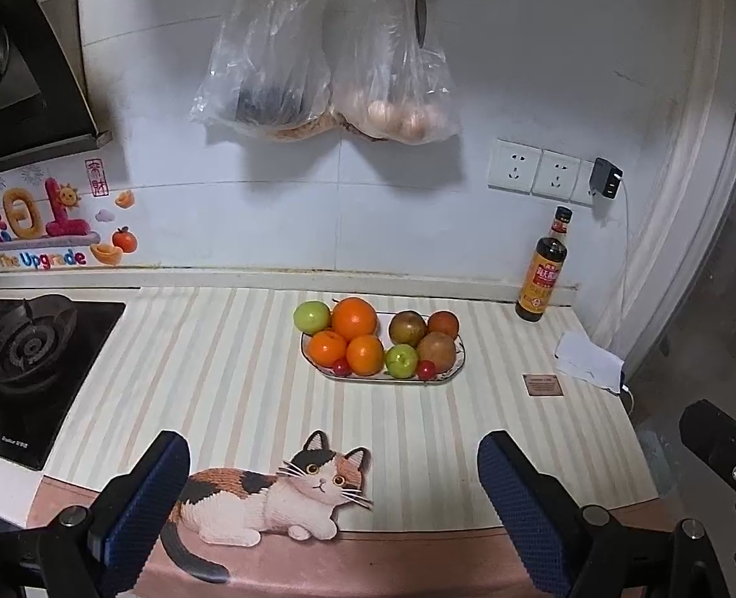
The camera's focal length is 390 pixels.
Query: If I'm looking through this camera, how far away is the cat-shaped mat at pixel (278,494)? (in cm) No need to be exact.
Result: 44
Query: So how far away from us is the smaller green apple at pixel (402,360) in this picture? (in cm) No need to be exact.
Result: 57
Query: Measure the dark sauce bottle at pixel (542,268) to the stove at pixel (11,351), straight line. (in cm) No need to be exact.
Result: 105
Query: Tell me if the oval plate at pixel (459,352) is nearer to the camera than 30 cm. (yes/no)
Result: no
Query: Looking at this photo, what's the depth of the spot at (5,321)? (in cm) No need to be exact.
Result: 55
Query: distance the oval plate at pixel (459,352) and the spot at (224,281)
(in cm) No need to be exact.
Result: 47
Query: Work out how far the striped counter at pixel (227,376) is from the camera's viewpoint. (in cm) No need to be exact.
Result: 58
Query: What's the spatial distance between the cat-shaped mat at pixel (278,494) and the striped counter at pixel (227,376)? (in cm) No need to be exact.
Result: 22
